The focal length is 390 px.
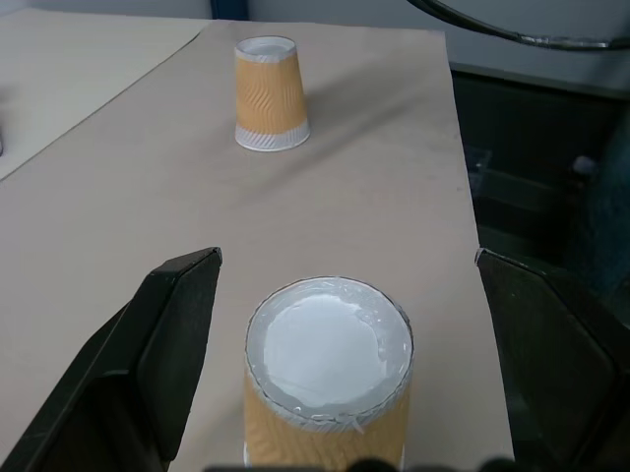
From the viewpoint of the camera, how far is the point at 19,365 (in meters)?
0.203

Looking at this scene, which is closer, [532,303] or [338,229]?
[532,303]

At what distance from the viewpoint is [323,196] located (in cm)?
30.8

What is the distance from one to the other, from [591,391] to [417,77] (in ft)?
1.591

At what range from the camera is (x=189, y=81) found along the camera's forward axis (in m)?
0.482

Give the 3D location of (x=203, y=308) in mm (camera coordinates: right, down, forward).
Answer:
(-26, 16, 91)

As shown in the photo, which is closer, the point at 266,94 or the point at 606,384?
the point at 606,384

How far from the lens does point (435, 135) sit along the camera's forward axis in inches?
14.86

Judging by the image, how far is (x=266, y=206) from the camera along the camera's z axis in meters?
0.299

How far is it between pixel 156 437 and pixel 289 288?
0.222 ft

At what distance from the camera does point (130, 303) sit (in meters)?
0.071

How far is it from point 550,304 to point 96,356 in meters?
0.081

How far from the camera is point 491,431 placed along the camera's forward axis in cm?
17.4

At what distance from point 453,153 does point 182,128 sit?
26.6 centimetres

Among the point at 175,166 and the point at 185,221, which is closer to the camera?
the point at 185,221

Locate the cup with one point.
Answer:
(327, 374)

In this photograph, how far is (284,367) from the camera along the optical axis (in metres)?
0.109

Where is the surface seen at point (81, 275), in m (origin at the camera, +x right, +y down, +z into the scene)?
(-0.150, 0.023, 0.247)
